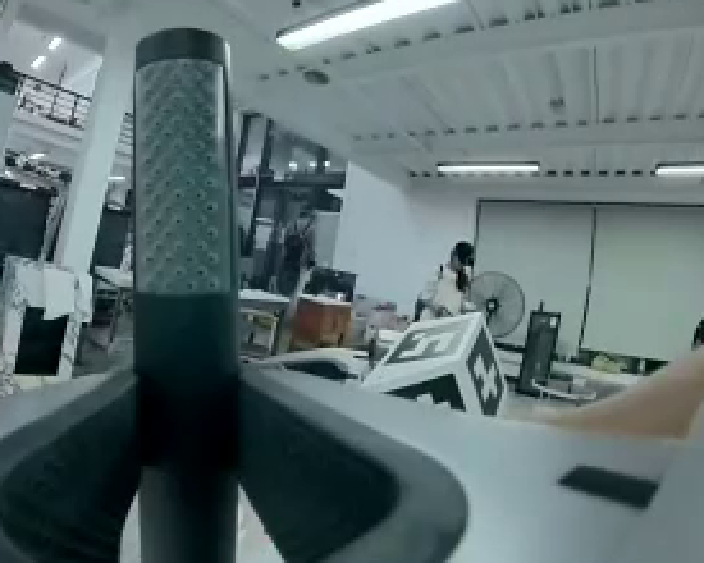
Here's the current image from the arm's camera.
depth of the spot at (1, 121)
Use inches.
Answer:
88.3 in.
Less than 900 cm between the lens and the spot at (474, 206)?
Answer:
Yes.
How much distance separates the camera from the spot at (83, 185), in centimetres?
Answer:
205.4 cm.
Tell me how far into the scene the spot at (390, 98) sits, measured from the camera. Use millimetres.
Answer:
3640 mm.
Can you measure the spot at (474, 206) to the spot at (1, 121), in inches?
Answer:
245.8 in.
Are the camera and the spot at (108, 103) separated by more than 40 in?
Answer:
Yes.
